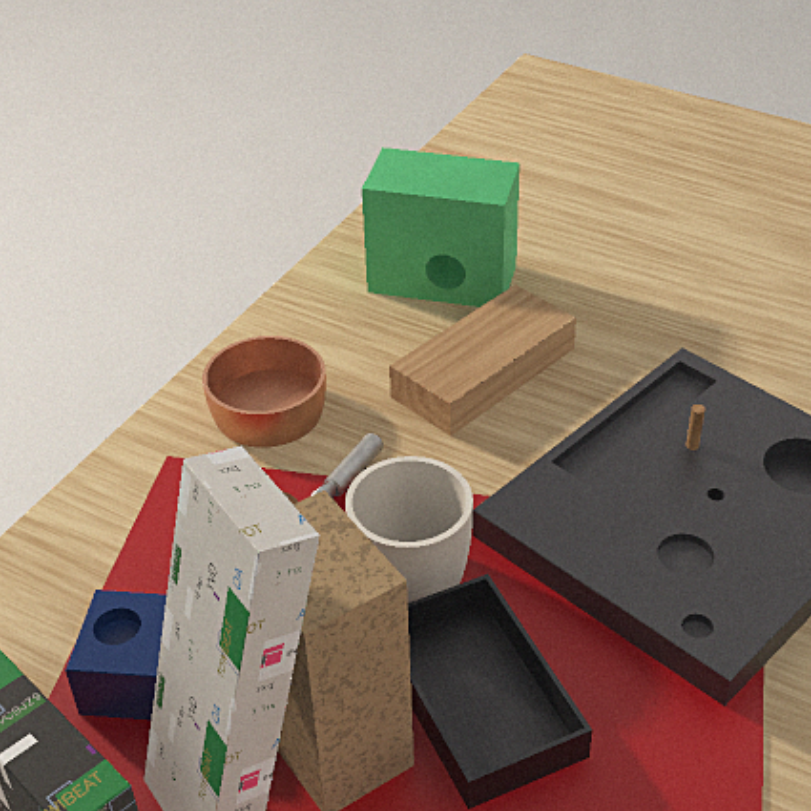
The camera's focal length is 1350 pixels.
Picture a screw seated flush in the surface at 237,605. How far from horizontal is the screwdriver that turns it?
~15 degrees.

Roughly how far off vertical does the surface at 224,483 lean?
~75 degrees.

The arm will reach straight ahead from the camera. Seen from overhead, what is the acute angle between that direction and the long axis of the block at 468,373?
~47 degrees.

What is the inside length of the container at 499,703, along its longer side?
~4.0 inches.

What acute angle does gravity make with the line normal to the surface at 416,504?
~84 degrees.

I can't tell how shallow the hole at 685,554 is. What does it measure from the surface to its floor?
~0.2 inches.

